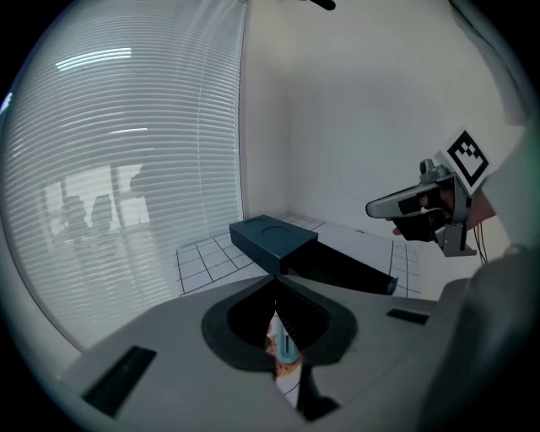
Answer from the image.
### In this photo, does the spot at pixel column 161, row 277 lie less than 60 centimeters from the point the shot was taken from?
yes

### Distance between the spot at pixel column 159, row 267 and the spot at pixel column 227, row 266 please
~297 millimeters

